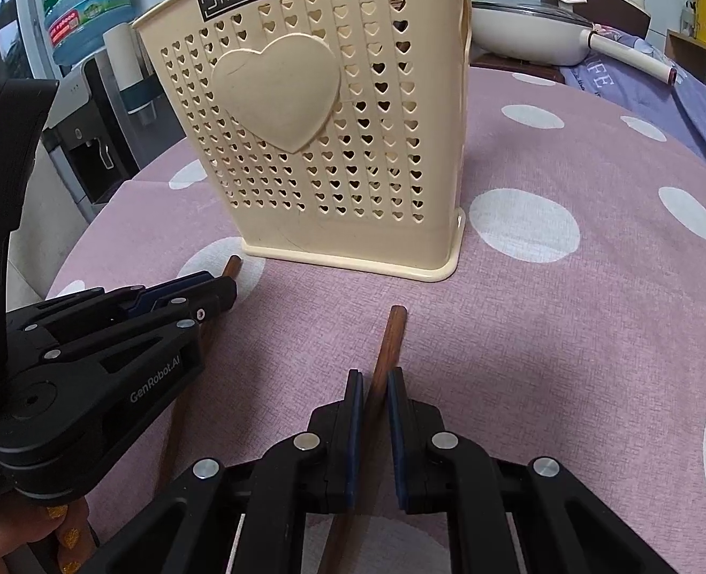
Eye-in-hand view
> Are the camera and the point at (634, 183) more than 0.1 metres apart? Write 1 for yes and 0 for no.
1
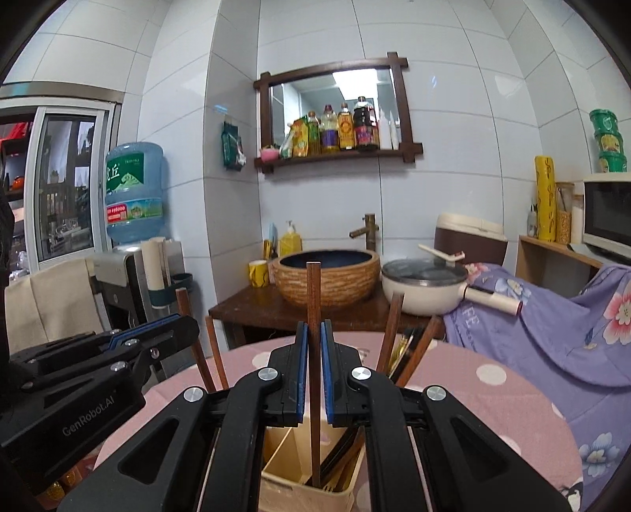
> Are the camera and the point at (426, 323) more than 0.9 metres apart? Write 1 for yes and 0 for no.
0
